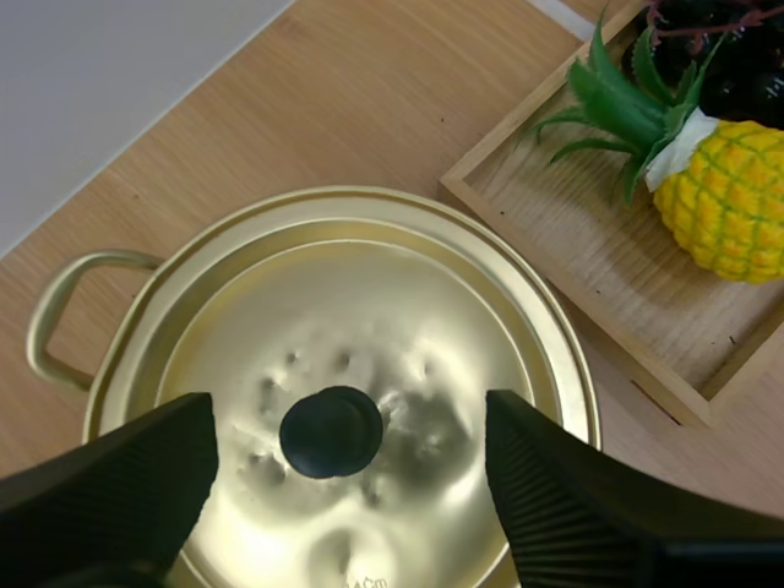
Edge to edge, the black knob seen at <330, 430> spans 3cm.
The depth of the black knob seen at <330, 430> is 13cm.
